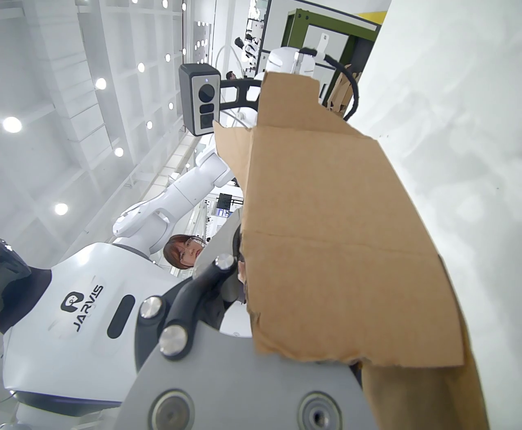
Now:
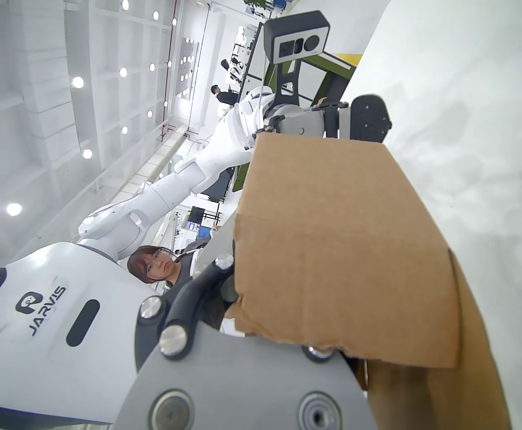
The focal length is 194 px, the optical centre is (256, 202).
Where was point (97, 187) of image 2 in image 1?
[131, 182]
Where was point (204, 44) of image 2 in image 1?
[217, 24]
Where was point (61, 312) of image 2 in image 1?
[100, 309]
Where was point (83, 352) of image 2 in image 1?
[122, 343]
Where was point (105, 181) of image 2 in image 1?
[138, 176]
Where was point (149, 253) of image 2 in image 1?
[181, 241]
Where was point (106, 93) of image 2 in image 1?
[128, 90]
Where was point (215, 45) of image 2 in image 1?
[227, 23]
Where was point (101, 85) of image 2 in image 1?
[123, 84]
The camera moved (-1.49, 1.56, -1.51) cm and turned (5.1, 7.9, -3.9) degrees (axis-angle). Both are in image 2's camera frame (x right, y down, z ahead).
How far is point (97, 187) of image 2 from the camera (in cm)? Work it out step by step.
In image 1: (131, 182)
Lens distortion: too large to triangulate
Estimated depth ≈ 448.6 cm
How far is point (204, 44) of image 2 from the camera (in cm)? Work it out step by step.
In image 1: (217, 24)
Lens distortion: too large to triangulate
Estimated depth ≈ 551.2 cm
